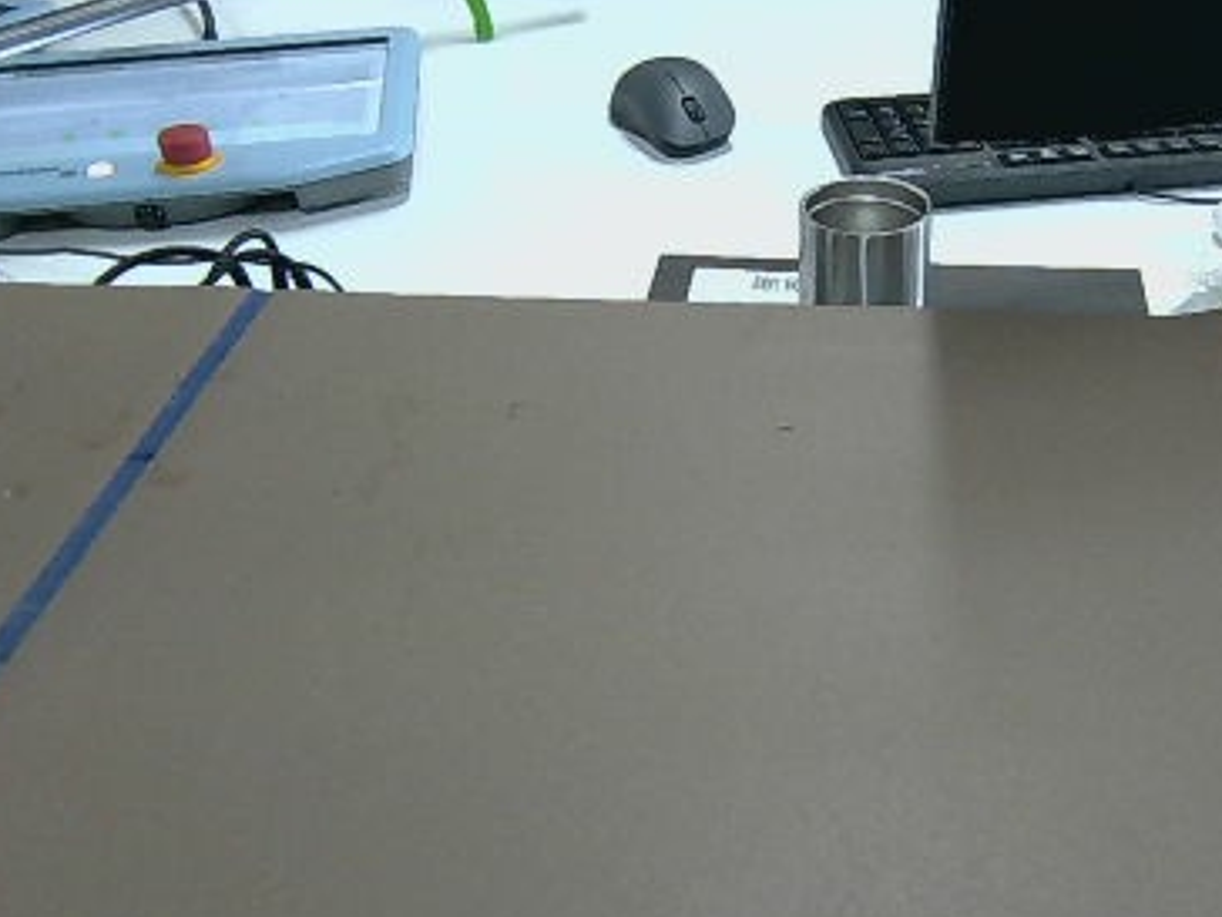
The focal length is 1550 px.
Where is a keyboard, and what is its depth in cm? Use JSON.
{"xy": [877, 136], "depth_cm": 97.2}
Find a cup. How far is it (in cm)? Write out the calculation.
Pixel: (864, 226)
Edges: (800, 240), (924, 240)
Span in the image = 924 - 800 = 124 px
Physical span ≈ 5.2 cm
Distance from the camera = focal length · physical span / span in the image = 1550 · 5.2 / 124 = 65.0 cm
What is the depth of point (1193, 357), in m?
0.595
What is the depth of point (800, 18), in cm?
118.5
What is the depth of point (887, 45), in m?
1.139
